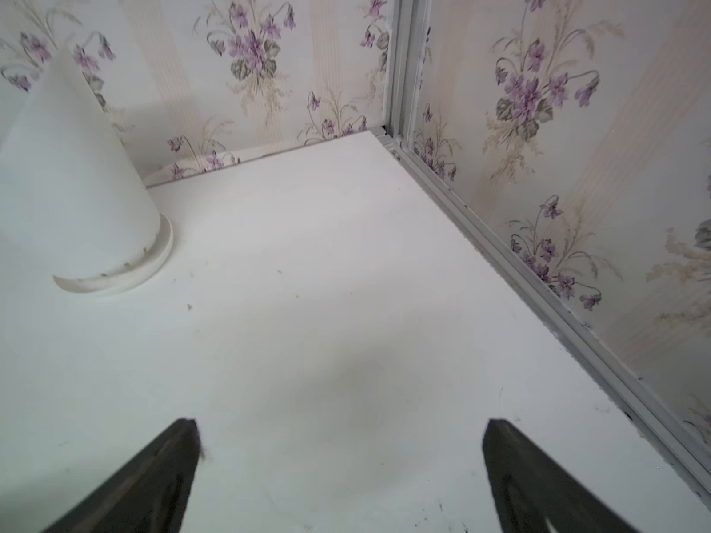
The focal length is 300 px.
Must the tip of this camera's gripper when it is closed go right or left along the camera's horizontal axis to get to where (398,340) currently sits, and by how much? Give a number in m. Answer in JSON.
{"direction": "right", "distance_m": 0.044}

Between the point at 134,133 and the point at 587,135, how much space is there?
0.517 meters

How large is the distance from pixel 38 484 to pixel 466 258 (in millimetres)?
392

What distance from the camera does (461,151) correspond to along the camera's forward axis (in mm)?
428

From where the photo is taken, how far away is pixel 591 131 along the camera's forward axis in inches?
11.01

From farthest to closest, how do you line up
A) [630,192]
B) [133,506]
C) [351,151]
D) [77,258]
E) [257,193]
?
[351,151], [257,193], [630,192], [77,258], [133,506]

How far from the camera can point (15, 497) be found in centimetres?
18.8

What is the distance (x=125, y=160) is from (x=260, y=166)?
187mm

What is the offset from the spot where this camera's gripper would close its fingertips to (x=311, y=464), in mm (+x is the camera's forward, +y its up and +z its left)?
(112, -78, 24)

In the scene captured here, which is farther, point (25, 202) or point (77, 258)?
point (77, 258)

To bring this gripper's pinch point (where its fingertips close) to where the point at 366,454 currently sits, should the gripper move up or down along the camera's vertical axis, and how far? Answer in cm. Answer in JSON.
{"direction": "down", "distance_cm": 7.3}

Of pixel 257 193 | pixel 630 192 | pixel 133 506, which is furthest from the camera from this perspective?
pixel 257 193

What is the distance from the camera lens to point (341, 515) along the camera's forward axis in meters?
0.191

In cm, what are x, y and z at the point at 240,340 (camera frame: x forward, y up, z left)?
(26.1, -6.2, 10.4)

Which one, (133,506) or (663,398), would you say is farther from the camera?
(663,398)

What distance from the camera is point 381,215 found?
364 millimetres

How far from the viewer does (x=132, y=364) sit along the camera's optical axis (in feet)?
0.805

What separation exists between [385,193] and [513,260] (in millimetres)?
177

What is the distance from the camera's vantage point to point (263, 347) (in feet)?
0.848

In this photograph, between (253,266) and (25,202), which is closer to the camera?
(25,202)

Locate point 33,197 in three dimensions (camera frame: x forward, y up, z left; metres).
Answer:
(0.197, 0.046, 0.231)

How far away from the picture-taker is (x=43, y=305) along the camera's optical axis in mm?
278

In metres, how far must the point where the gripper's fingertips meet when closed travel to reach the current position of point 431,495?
0.148

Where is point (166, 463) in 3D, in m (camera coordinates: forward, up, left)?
(0.079, -0.051, 0.052)

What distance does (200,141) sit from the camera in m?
0.419

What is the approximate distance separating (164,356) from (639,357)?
1.422 feet

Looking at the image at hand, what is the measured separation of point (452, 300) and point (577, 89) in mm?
204
